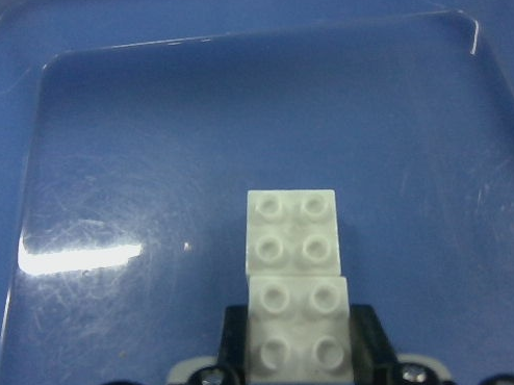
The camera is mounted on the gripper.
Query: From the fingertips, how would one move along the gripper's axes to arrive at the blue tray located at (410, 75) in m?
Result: 0.058 m right; 0.090 m up; 0.080 m forward
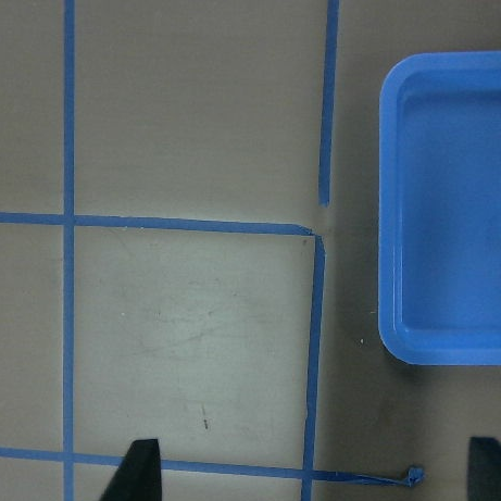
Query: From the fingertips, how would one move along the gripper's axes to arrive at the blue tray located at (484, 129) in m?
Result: 0.170 m right; 0.143 m up; 0.310 m forward
